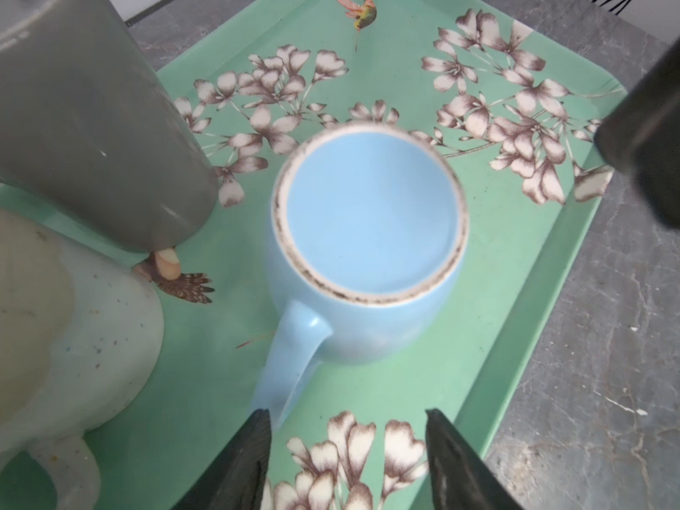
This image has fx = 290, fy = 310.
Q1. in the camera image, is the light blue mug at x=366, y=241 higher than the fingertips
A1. Yes

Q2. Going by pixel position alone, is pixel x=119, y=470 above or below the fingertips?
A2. Below

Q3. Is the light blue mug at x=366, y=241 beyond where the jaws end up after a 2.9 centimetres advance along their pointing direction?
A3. No

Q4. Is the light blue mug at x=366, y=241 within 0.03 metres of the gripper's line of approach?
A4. No

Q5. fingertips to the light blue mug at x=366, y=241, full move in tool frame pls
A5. Right by 0.6 centimetres; up by 5.5 centimetres; forward by 1.4 centimetres

